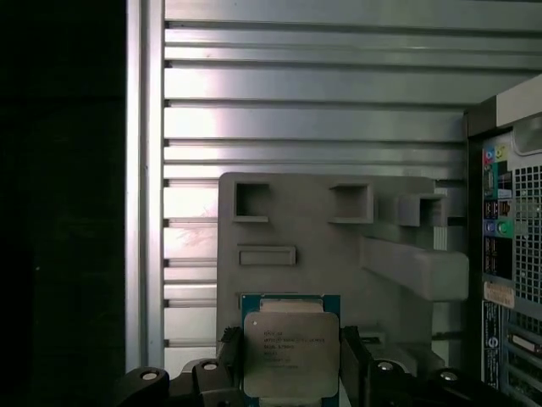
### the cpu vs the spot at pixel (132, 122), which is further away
The spot at pixel (132, 122) is the farther one.

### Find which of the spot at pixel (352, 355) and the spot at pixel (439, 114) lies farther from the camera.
Probably the spot at pixel (439, 114).

